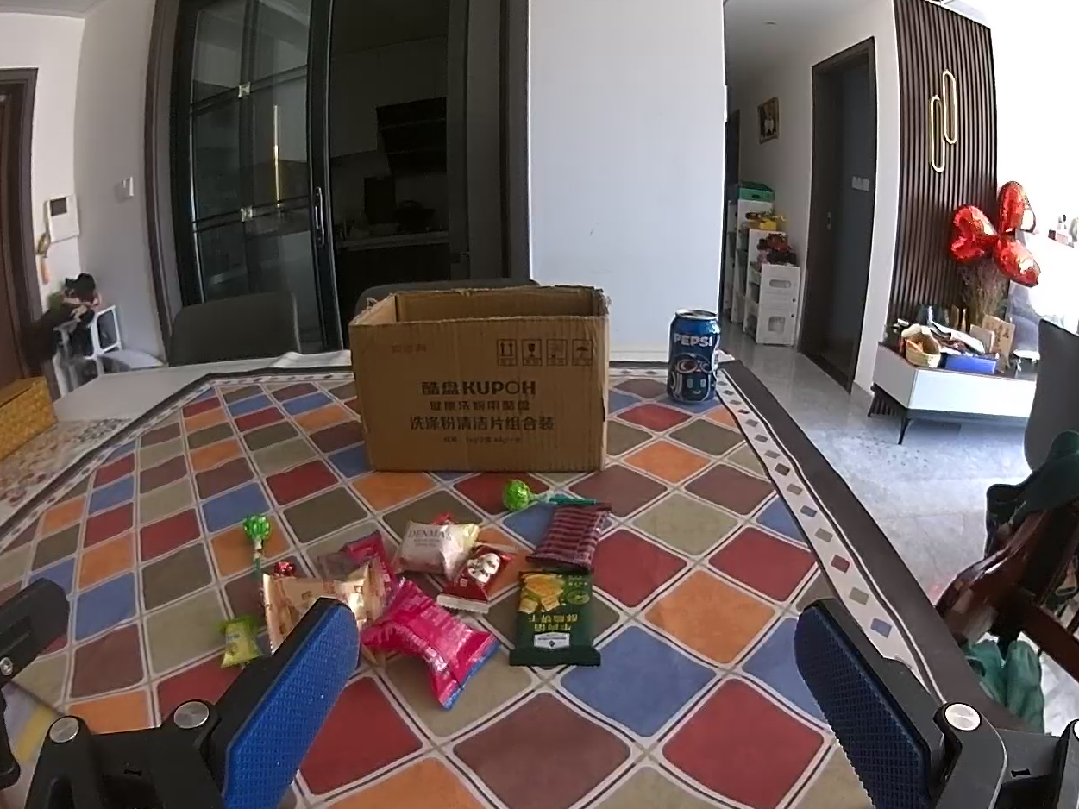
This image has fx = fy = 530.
Is it a mistake to try to cover the dark green packet at (552,602) with a cloth cut exactly to the outline of the cardboard box at (471,380)? Answer: No
If the length of the dark green packet at (552,602) is found by multiplying the length of the cardboard box at (471,380) by some factor, would a factor bigger than 1 be wrong? Answer: Yes
